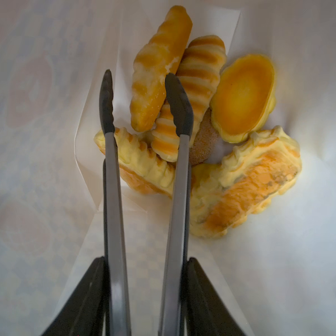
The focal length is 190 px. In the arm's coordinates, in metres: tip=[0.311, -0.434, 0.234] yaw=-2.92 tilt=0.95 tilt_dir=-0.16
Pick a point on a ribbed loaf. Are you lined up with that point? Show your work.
Ribbed loaf: at (159, 66)
Spot straight below the gripper: (252, 207)
Error right in the image ≈ -0.073 m
Error up in the image ≈ 0.120 m
Image right, in the arm's axes = (cos(yaw), sin(yaw)) = (cos(-2.92), sin(-2.92)) = (-0.976, -0.220)
Image up, in the arm's axes = (-sin(yaw), cos(yaw)) = (0.220, -0.976)
Move = error right × image right + error up × image up = -0.073 × (-0.976, -0.220) + 0.120 × (0.220, -0.976) = (0.098, -0.101) m
Goal = tip + move = (0.311, -0.434) + (0.098, -0.101) = (0.409, -0.535) m
Length of the move = √(0.098² + (-0.101)²) = 0.141 m
Lined up (within 0.02 m)? 0.141 ≥ 0.02, so no
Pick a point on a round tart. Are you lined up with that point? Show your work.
Round tart: at (243, 96)
Spot straight below the gripper: (252, 207)
Error right in the image ≈ -0.025 m
Error up in the image ≈ 0.096 m
Image right, in the arm's axes = (cos(yaw), sin(yaw)) = (cos(-2.92), sin(-2.92)) = (-0.976, -0.220)
Image up, in the arm's axes = (-sin(yaw), cos(yaw)) = (0.220, -0.976)
Move = error right × image right + error up × image up = -0.025 × (-0.976, -0.220) + 0.096 × (0.220, -0.976) = (0.046, -0.088) m
Goal = tip + move = (0.311, -0.434) + (0.046, -0.088) = (0.357, -0.522) m
Length of the move = √(0.046² + (-0.088)²) = 0.099 m
Lined up (within 0.02 m)? 0.099 ≥ 0.02, so no
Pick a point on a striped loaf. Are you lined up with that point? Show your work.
Striped loaf: at (198, 76)
Spot straight below the gripper: (252, 207)
Error right in the image ≈ -0.055 m
Error up in the image ≈ 0.115 m
Image right, in the arm's axes = (cos(yaw), sin(yaw)) = (cos(-2.92), sin(-2.92)) = (-0.976, -0.220)
Image up, in the arm's axes = (-sin(yaw), cos(yaw)) = (0.220, -0.976)
Move = error right × image right + error up × image up = -0.055 × (-0.976, -0.220) + 0.115 × (0.220, -0.976) = (0.079, -0.100) m
Goal = tip + move = (0.311, -0.434) + (0.079, -0.100) = (0.390, -0.534) m
Length of the move = √(0.079² + (-0.100)²) = 0.127 m
Lined up (within 0.02 m)? 0.127 ≥ 0.02, so no
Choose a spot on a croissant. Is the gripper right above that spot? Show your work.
Croissant: at (140, 162)
Spot straight below the gripper: (252, 207)
Error right in the image ≈ -0.091 m
Error up in the image ≈ 0.033 m
Image right, in the arm's axes = (cos(yaw), sin(yaw)) = (cos(-2.92), sin(-2.92)) = (-0.976, -0.220)
Image up, in the arm's axes = (-sin(yaw), cos(yaw)) = (0.220, -0.976)
Move = error right × image right + error up × image up = -0.091 × (-0.976, -0.220) + 0.033 × (0.220, -0.976) = (0.096, -0.012) m
Goal = tip + move = (0.311, -0.434) + (0.096, -0.012) = (0.407, -0.446) m
Length of the move = √(0.096² + (-0.012)²) = 0.097 m
Lined up (within 0.02 m)? 0.097 ≥ 0.02, so no
